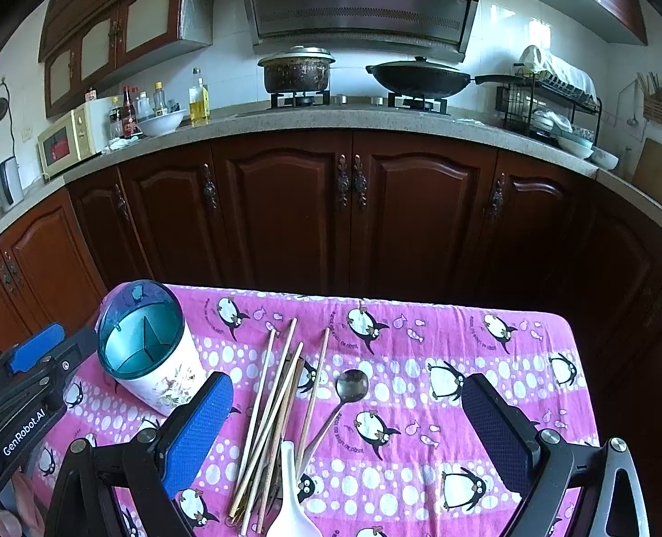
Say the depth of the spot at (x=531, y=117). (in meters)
0.79 m

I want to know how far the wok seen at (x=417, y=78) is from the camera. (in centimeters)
70 cm

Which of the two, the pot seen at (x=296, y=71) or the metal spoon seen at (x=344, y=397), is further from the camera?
the pot

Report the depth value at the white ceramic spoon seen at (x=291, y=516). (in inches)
8 in

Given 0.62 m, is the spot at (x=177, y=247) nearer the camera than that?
no

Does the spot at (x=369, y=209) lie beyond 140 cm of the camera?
no

